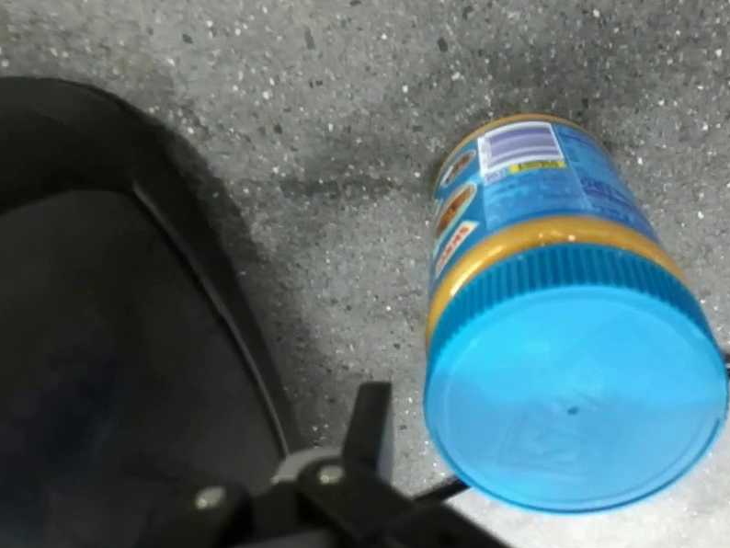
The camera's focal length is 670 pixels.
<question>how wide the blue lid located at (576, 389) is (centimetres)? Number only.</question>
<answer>6.9</answer>
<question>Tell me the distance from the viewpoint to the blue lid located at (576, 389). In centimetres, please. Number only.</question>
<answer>15.8</answer>
